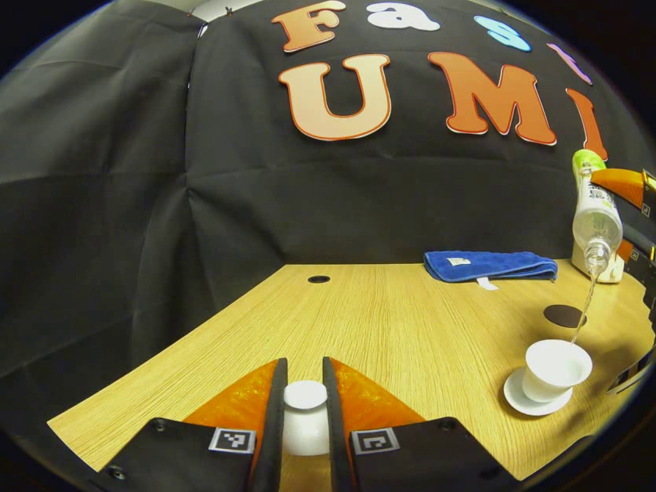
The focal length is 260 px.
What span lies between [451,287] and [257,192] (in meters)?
0.597

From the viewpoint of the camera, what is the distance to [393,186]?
2.154 feet

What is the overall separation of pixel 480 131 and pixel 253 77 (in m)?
0.691

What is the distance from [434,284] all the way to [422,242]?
0.175 meters

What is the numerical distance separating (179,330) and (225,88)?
86.0 centimetres

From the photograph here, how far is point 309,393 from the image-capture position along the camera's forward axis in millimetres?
103

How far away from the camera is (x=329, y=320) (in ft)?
1.376

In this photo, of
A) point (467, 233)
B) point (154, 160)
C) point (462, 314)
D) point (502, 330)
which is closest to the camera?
point (502, 330)

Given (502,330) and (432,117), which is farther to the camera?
(432,117)

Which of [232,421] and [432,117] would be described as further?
[432,117]

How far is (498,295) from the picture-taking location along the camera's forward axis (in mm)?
443

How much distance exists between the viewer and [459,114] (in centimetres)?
53.1

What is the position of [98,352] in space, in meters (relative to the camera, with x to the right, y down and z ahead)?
(-0.518, 0.272, 0.338)

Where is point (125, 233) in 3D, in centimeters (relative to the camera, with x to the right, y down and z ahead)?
(-47.3, -4.1, 45.1)

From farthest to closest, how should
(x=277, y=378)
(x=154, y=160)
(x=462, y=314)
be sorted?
(x=154, y=160) > (x=462, y=314) > (x=277, y=378)

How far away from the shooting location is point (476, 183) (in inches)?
22.59

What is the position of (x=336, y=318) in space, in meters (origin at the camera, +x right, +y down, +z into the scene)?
(0.017, 0.145, 0.426)

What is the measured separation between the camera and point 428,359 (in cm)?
28.1

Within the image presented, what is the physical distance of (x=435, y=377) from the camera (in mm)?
242

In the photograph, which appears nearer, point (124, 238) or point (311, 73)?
point (124, 238)

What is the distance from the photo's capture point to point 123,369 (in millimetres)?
391

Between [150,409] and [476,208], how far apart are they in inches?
31.56

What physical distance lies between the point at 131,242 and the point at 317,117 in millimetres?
624
